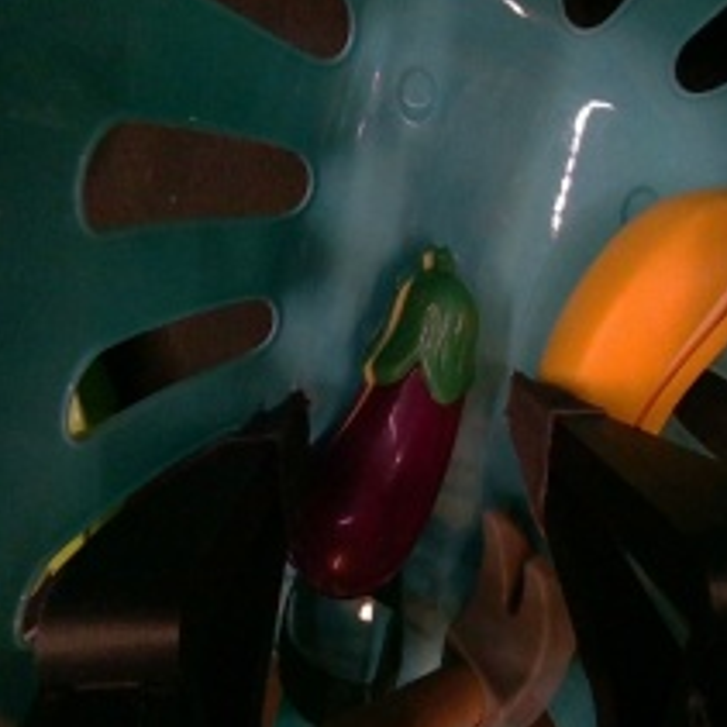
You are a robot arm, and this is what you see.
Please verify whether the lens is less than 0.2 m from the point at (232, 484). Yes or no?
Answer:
Yes
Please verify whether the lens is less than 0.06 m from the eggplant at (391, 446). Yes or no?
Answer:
No
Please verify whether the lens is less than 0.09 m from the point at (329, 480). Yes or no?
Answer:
No
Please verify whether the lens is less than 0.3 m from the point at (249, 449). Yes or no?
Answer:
Yes
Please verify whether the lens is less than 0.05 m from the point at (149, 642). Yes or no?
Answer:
No
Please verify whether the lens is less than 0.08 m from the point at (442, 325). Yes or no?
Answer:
No
